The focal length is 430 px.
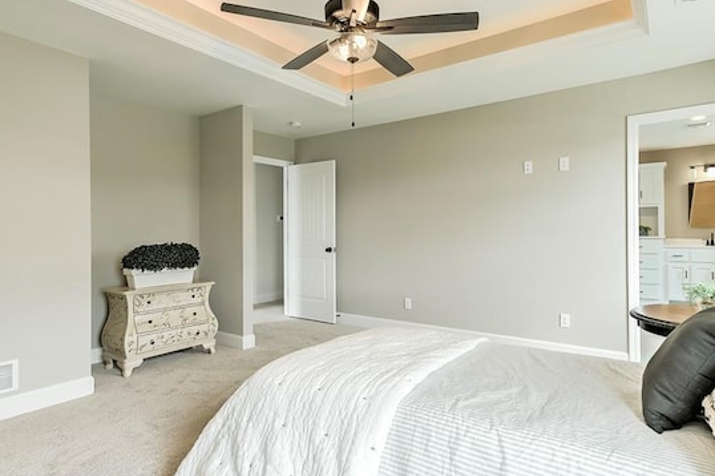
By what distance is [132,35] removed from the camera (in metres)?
2.72

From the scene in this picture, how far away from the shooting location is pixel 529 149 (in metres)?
3.89

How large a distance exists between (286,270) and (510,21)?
397 centimetres

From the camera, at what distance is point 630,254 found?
339cm

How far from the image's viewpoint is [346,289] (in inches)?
211

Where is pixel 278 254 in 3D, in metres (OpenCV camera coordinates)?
(-1.33, 0.27, 7.30)

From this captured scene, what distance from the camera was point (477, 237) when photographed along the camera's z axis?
4.24m

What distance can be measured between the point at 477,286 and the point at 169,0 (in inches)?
139

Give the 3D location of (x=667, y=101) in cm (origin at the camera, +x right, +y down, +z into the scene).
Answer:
(245, -108, 320)

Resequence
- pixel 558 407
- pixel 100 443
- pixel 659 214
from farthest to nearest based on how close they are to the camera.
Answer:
pixel 659 214, pixel 100 443, pixel 558 407

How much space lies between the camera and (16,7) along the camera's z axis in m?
2.42

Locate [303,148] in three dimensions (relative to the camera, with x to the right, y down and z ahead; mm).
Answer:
(-715, -1212, 5717)

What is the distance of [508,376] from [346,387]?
0.61 m

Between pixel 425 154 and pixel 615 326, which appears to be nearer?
pixel 615 326

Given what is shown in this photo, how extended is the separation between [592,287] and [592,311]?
0.21 meters

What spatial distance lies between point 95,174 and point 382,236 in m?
2.91

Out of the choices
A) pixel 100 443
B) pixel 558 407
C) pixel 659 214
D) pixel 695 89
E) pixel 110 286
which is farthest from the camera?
pixel 659 214

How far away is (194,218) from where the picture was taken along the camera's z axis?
4.65 m

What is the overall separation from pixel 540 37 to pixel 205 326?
12.5ft

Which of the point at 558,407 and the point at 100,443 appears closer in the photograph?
the point at 558,407

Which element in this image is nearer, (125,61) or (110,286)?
(125,61)

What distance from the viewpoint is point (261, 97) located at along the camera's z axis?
3961 millimetres

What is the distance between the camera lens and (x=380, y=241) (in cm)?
501
